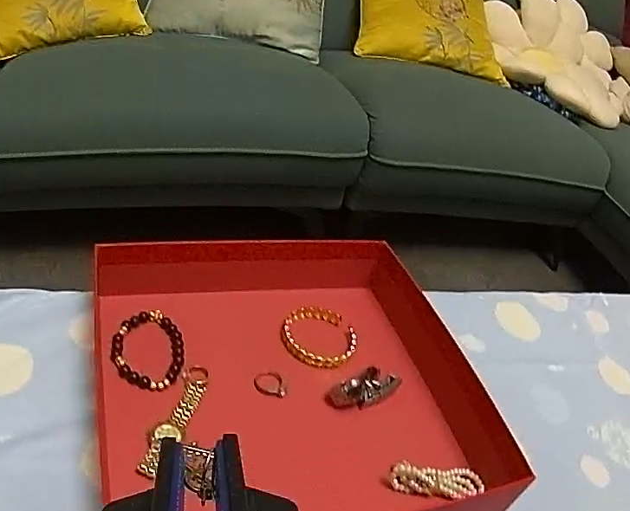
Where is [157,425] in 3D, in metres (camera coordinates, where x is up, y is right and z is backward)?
(-0.102, -0.093, -0.301)

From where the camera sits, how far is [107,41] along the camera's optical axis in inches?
40.45

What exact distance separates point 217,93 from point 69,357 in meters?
0.666

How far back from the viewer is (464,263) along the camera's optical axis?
133.9cm

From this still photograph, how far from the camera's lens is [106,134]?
807 mm

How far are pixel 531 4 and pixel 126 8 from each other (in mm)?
1206

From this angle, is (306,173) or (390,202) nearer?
(306,173)

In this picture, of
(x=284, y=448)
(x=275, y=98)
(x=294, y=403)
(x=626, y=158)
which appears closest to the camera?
(x=284, y=448)

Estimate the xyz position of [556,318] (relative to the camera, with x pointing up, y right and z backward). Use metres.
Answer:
(-0.057, 0.254, -0.517)

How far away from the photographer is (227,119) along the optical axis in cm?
88.1

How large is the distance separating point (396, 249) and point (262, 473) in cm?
104.9

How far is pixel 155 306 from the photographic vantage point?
15.65 inches

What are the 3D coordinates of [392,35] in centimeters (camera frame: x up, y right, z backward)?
(54.8, 21.3, -125.9)

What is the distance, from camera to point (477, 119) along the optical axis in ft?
3.567

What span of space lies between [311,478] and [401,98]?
0.900 m

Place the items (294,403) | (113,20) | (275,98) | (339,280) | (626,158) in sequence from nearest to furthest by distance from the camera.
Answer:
(294,403) < (339,280) < (275,98) < (113,20) < (626,158)

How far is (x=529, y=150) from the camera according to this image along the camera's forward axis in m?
1.107

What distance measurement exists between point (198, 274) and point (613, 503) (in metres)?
0.374

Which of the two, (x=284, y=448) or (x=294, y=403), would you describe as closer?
(x=284, y=448)

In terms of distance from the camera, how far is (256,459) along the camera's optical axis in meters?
0.308

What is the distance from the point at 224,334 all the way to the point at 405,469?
16.7cm

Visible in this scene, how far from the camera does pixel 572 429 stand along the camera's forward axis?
0.391 m

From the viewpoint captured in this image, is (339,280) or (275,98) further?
(275,98)
